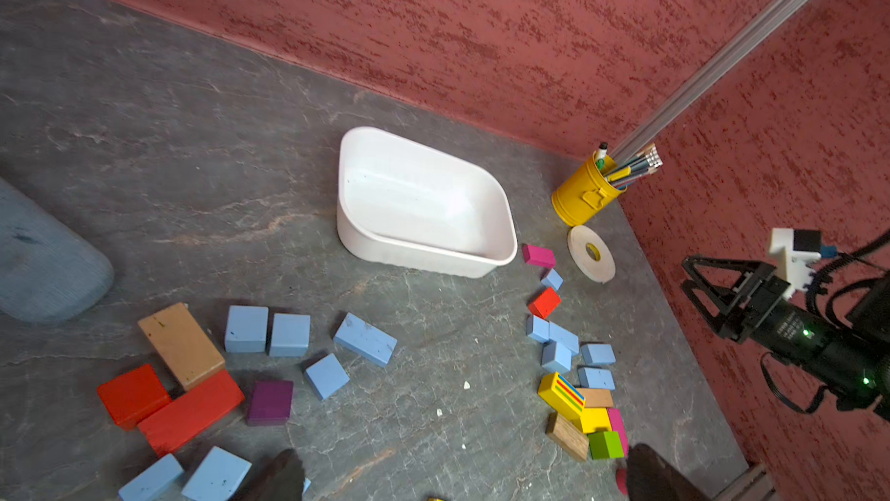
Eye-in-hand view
Robot, how far forward along the gripper's pointing direction is the blue cube at column 291, row 326 from your fingertips?

about 18.8 centimeters

How far do I need to slide sideways to line up with the purple block at column 271, row 399?

15.8 centimeters to the left

Where does the blue cube at column 291, row 326 sit, left or right, with respect to the gripper?

left

Relative to the gripper, how far over to the left or right is the wood block at column 190, row 355?

21.2 centimeters to the left

Check whether the white tub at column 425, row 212 lies right of the TCP. Reply YES or NO.

NO

Looking down the gripper's axis, how far ahead of the tips is the purple block at column 271, row 399?

about 13.6 centimeters

